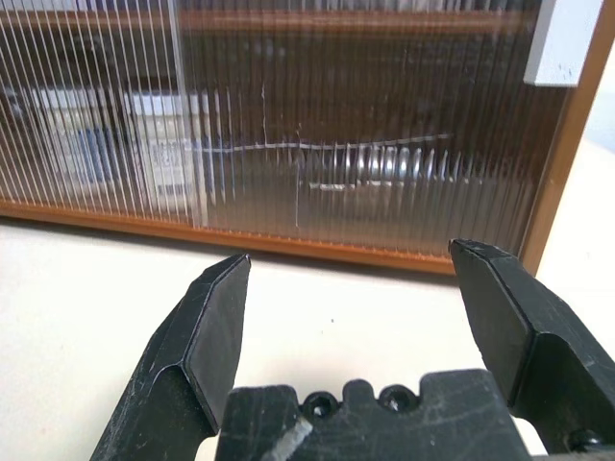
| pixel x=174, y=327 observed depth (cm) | 7 |
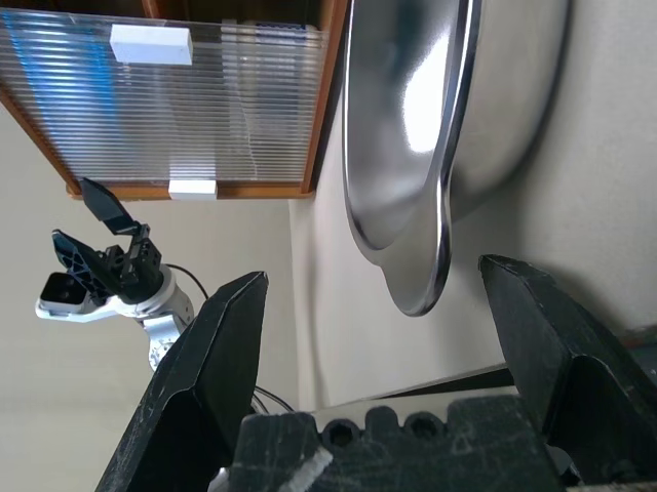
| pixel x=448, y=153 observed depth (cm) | 8 |
